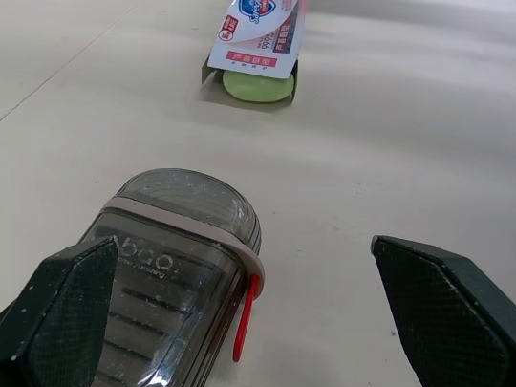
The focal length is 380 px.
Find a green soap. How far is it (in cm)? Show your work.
Pixel: (250, 88)
Endpoints: (224, 85), (293, 89)
Size in pixels = √((293 - 224)² + (89 - 85)²) = 69 px
True size ≈ 4.9 cm
Depth = focal length × true size / size in pixels = 380 × 4.9 / 69 = 27.0 cm
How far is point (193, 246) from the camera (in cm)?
13.6
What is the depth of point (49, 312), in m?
0.063
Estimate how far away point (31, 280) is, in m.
0.069
